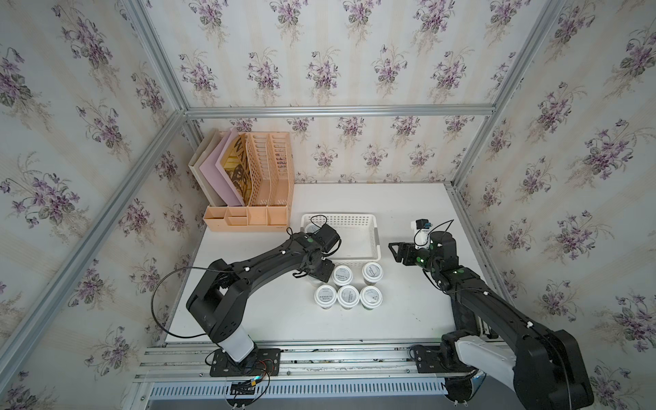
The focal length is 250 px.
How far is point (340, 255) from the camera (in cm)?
98.1
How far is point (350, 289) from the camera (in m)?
0.825
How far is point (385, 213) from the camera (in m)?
1.132
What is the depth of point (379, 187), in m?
1.242
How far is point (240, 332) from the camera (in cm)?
55.2
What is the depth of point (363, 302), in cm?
79.6
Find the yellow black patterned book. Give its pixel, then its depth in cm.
(242, 181), 103.6 cm
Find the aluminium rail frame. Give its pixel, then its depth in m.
(369, 372), 0.734 m
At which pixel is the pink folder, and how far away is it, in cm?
(221, 183), 93.5 cm
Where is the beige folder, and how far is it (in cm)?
(211, 194), 96.3 cm
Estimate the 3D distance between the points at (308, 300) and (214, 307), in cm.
45.4
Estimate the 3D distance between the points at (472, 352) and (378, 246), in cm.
41.6
